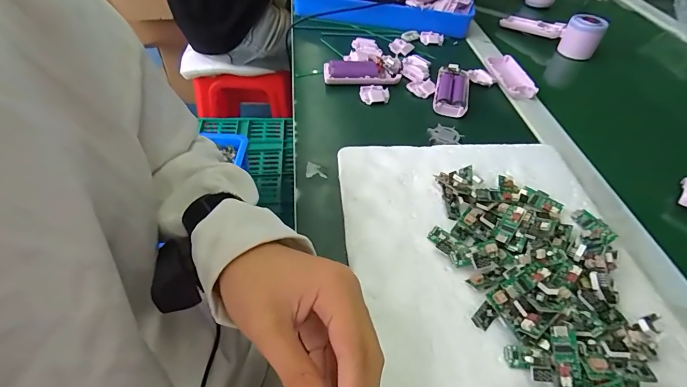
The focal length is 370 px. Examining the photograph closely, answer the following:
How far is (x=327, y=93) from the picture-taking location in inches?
19.86

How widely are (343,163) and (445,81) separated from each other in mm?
224

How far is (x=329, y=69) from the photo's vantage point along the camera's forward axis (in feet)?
1.669

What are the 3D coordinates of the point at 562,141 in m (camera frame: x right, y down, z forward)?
(0.270, -0.064, 0.451)

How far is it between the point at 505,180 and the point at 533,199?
3.2 centimetres

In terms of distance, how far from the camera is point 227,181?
1.037 feet

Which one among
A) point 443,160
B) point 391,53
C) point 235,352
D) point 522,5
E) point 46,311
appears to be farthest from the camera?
point 522,5

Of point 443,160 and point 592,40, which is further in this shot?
point 592,40

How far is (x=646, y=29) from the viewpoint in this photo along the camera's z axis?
0.748 m

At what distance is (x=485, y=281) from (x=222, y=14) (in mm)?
830

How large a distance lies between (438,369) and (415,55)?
451 millimetres

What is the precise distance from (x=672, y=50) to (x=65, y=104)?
96.6 cm

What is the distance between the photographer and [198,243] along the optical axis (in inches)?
10.10

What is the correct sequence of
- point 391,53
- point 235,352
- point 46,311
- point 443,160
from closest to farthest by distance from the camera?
point 46,311, point 235,352, point 443,160, point 391,53

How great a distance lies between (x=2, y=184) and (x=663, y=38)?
100.7 cm

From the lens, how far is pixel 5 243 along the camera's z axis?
176mm

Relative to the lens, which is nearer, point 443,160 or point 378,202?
point 378,202

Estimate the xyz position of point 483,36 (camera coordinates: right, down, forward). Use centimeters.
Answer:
(24.5, -27.5, 64.1)

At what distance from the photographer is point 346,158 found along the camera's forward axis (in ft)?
1.308

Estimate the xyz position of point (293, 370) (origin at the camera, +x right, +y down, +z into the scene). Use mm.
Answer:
(-28, 97, 202)

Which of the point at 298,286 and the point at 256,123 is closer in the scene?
the point at 298,286

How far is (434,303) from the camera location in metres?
0.284

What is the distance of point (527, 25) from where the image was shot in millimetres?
651
